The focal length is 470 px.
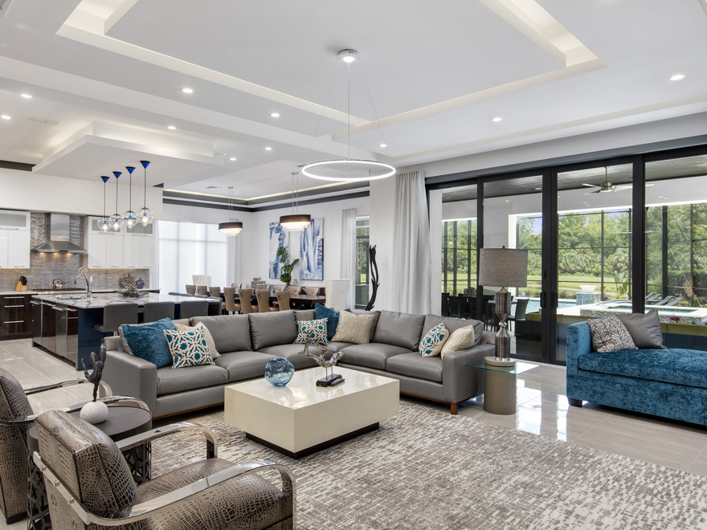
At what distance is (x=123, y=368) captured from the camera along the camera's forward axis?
3.90 m

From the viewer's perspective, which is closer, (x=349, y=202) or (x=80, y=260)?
(x=80, y=260)

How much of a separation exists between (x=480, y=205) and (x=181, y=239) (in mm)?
8264

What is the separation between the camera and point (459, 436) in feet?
11.9

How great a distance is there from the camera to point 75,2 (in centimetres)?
285

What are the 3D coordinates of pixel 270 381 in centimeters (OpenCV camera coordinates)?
(-64, 89, 360)

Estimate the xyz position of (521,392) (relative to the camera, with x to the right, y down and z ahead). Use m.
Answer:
(1.74, 1.32, 4.94)

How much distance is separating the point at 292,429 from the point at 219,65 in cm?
277

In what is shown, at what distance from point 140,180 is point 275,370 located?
6079mm

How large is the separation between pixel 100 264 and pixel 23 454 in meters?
7.49

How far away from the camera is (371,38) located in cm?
327

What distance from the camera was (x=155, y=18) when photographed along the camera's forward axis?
299 cm

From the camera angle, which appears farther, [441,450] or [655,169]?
[655,169]

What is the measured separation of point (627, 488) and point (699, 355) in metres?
2.01

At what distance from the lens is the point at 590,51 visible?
368 cm

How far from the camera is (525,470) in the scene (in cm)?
304

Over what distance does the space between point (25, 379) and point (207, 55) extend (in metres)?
4.11

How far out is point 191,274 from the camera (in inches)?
485

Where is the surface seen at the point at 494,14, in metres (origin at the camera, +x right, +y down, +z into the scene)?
(0.88, -1.57, 2.98)

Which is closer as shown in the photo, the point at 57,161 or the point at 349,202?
the point at 57,161

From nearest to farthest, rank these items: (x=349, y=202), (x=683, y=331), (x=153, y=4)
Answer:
(x=153, y=4)
(x=683, y=331)
(x=349, y=202)

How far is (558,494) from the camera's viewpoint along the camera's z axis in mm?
2725

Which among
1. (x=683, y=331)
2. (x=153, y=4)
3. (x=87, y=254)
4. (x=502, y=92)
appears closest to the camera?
(x=153, y=4)
